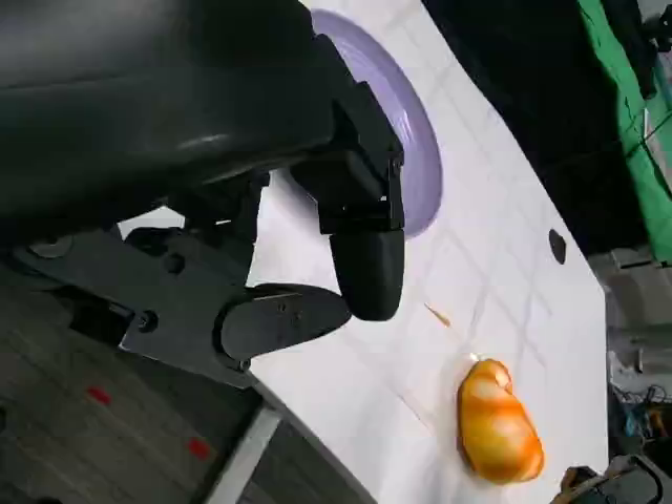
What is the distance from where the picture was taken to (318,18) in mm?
338

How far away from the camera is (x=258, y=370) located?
0.809ft

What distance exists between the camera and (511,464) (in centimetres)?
33.5

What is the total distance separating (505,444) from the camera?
1.108 feet

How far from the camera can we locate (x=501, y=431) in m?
0.34

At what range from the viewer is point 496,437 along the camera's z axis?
340mm

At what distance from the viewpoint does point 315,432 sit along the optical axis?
0.875ft

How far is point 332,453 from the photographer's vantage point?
0.894ft

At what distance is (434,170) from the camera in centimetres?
40.0
